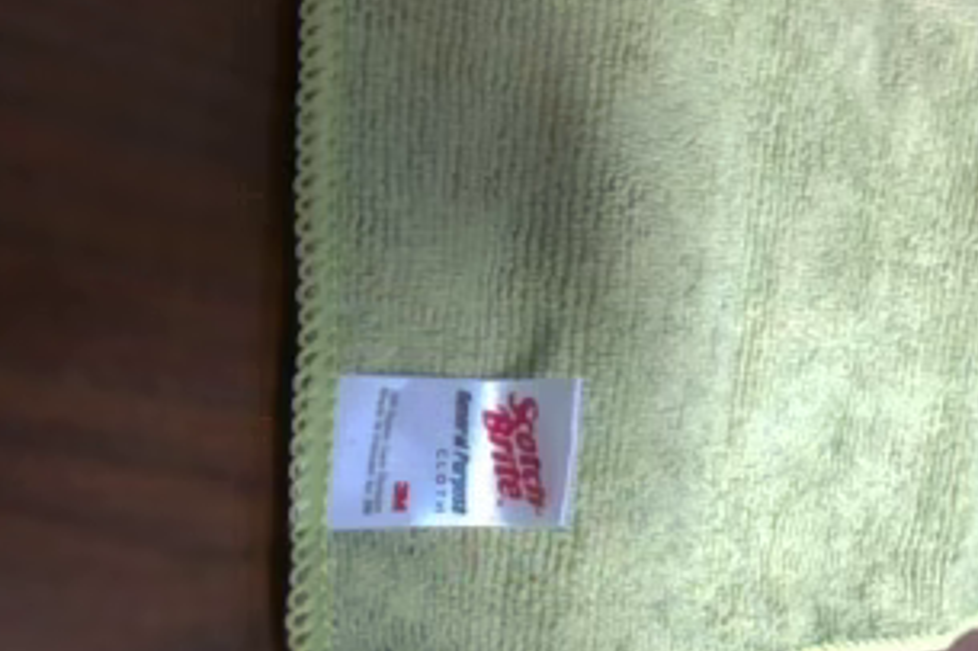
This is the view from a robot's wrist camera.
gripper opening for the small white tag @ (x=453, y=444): 2.0cm.
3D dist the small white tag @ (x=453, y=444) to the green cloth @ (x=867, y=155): 9.4cm.
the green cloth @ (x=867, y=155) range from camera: 17.9cm.
